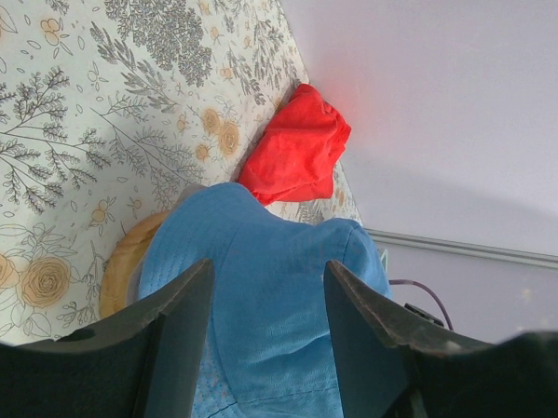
| depth separation point <62, 364> to point <207, 350> | 19.3 cm |
| depth to point <540, 362> | 3.5 cm |
| point <286, 160> vs point <383, 225> closest | Point <286, 160> |
